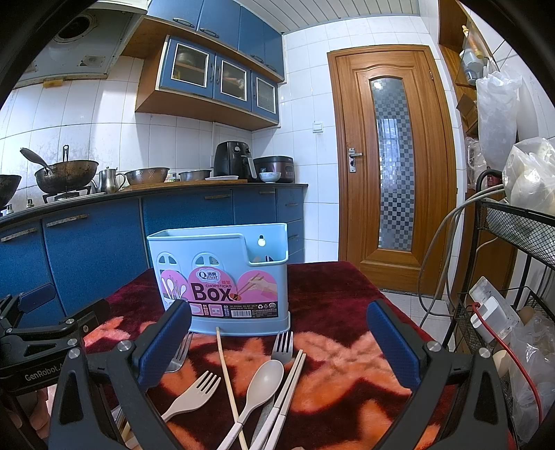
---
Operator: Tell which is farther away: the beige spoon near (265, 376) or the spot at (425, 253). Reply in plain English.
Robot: Checking the beige spoon near (265, 376) against the spot at (425, 253), the farther from the camera turns out to be the spot at (425, 253).
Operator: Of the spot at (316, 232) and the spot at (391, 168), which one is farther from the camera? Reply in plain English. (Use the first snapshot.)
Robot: Between the spot at (391, 168) and the spot at (316, 232), the one lying at greater depth is the spot at (316, 232).
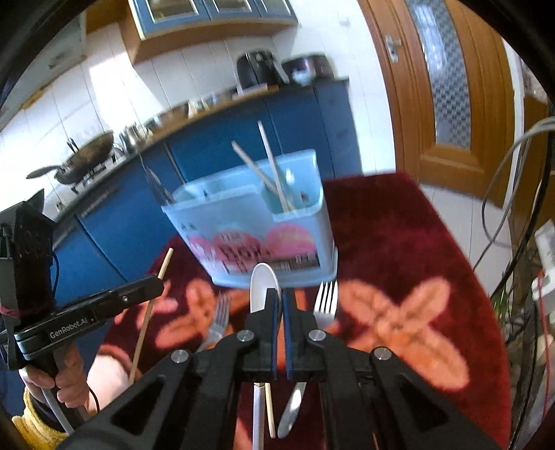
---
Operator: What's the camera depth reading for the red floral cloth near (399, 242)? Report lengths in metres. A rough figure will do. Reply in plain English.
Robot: Along the camera's viewing axis, the red floral cloth near (399, 242) is 0.3 metres out.
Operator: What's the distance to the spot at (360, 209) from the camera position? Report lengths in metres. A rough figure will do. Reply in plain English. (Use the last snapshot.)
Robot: As far as I can tell, the spot at (360, 209) is 0.3 metres from the camera.
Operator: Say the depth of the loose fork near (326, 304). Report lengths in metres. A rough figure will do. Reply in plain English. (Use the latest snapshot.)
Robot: The camera sees the loose fork near (326, 304) at a depth of 0.2 metres.
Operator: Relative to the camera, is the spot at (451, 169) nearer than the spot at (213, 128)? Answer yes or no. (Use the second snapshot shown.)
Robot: no
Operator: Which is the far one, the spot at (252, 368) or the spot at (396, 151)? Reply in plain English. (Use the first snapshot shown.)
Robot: Between the spot at (252, 368) and the spot at (396, 151), the greater distance from the camera belongs to the spot at (396, 151).
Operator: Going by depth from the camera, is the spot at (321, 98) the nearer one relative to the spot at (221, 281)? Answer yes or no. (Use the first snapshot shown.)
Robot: no
